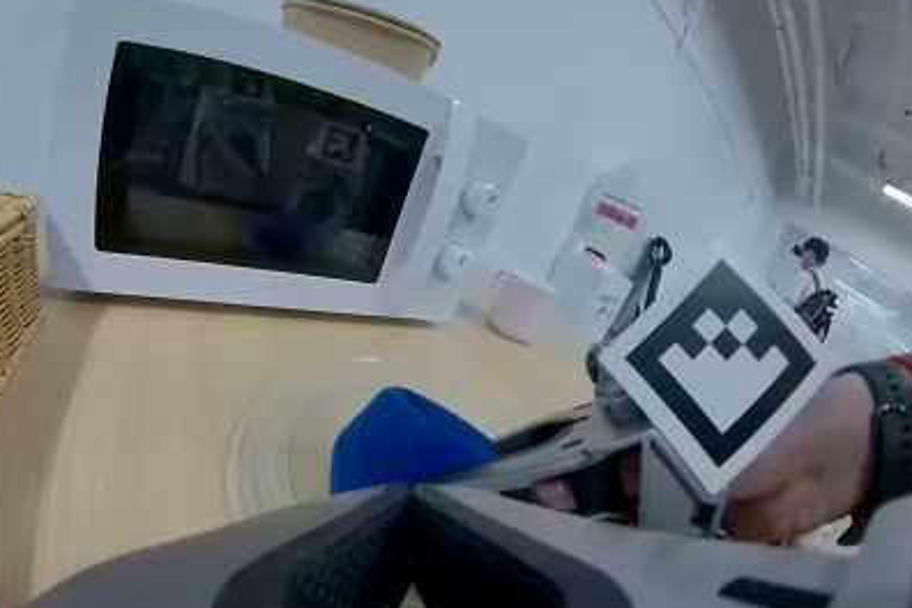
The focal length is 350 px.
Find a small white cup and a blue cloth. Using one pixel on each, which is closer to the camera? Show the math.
Small white cup: pixel (523, 305), depth: about 50.4 cm
Blue cloth: pixel (399, 438), depth: about 18.0 cm
Comparison: 18.0 < 50.4
Closer: blue cloth
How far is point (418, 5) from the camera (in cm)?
82.7
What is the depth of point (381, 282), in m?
0.379
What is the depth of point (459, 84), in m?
1.010
